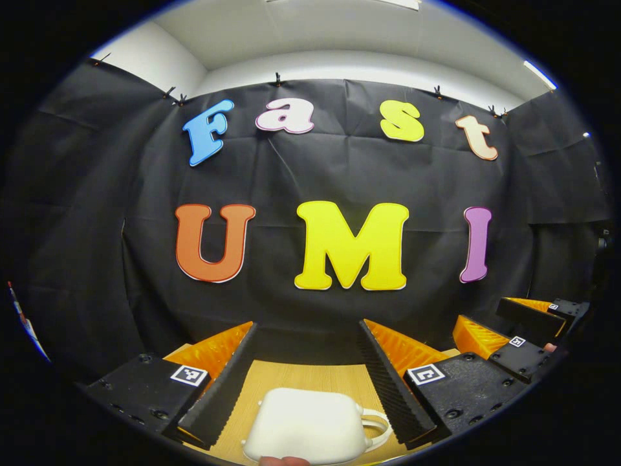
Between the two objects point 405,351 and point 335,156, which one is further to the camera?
point 335,156

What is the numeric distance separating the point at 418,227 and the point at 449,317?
1.286 feet

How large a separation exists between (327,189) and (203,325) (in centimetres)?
63.8

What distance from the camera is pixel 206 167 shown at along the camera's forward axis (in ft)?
2.02

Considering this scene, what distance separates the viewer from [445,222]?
0.57 metres

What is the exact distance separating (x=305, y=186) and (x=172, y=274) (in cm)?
55.0

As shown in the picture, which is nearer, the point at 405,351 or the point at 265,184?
the point at 405,351

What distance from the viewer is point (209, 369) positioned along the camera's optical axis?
7.0cm

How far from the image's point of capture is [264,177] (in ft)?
2.00

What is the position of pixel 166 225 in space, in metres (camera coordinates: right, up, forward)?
(-0.505, 0.031, 0.593)

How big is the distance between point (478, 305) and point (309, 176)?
0.82 metres

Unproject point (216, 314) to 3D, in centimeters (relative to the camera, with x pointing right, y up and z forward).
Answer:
(-29.9, -29.1, 55.5)

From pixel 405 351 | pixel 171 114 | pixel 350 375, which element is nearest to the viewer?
pixel 405 351

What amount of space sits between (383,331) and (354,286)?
1.488ft

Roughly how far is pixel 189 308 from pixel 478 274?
1.02 meters

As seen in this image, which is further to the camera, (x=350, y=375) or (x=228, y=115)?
(x=228, y=115)

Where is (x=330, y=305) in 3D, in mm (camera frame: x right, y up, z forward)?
(57, -232, 548)

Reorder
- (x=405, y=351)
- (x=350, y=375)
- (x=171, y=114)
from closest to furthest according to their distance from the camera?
(x=405, y=351) < (x=350, y=375) < (x=171, y=114)

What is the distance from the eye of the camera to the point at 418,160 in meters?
0.59

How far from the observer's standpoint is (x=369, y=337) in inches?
4.43

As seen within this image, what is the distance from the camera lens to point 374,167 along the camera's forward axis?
589 mm

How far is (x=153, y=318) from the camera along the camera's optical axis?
0.55m

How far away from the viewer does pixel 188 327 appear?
55.1cm
